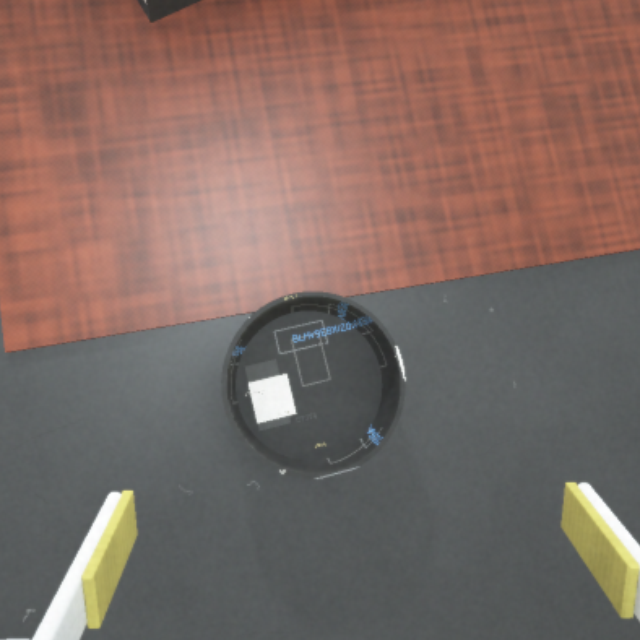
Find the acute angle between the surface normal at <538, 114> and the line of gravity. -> 0°
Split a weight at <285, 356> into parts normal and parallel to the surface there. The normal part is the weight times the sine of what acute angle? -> 90°
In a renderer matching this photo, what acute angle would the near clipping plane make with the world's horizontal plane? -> 12°
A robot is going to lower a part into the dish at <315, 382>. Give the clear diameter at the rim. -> 6.6 centimetres
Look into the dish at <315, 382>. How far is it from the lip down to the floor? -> 1.4 centimetres
